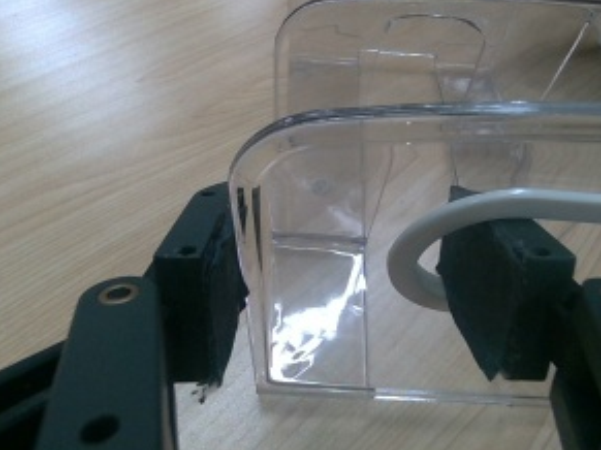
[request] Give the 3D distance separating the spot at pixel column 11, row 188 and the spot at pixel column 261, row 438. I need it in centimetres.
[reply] In the real scene, the spot at pixel column 11, row 188 and the spot at pixel column 261, row 438 are separated by 18.8 cm, point to point.
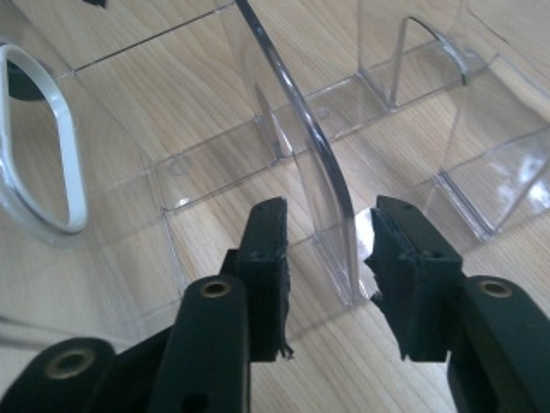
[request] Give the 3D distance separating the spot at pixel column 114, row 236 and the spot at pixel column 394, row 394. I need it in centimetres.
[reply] In the real scene, the spot at pixel column 114, row 236 and the spot at pixel column 394, row 394 are separated by 18.4 cm, point to point.
